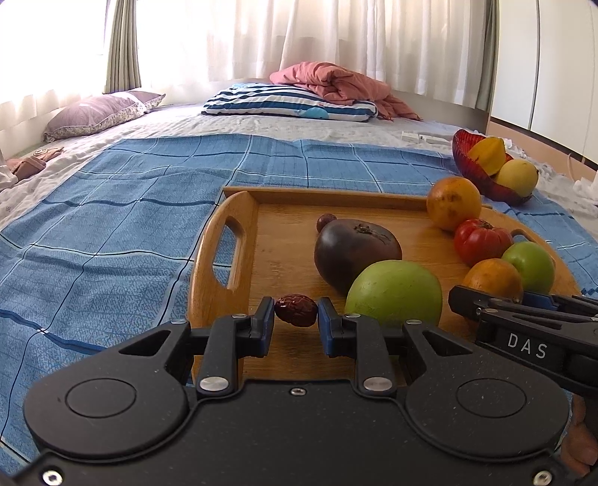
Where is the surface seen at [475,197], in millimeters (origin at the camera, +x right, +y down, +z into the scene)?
(197, -43, 262)

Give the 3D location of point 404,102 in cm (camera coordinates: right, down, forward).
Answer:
(59.7, -75.0, 135.9)

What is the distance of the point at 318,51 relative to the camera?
134.5 centimetres

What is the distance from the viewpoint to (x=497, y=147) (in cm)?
45.6

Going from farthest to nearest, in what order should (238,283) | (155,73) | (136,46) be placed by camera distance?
1. (155,73)
2. (136,46)
3. (238,283)

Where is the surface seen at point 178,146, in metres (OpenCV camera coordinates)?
(-0.244, -0.183, 0.513)

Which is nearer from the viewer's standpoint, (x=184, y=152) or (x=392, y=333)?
(x=392, y=333)

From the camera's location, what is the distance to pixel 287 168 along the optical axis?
0.436 meters

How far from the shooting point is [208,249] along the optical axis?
0.187 m

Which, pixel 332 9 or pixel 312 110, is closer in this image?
pixel 312 110

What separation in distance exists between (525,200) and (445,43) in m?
1.500

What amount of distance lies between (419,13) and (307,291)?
1.854 m

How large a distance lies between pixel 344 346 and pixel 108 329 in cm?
16.6

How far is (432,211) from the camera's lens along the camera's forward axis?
0.286m

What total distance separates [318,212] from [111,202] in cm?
27.4

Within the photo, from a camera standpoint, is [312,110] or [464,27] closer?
[312,110]

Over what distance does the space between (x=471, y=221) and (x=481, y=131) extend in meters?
1.743

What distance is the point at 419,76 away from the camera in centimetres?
139.4

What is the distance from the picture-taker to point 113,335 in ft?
0.503

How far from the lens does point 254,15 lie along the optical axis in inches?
47.17

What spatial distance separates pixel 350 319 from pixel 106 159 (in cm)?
53.4

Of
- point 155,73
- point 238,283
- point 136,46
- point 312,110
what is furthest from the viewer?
point 155,73

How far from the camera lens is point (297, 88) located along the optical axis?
105.6cm
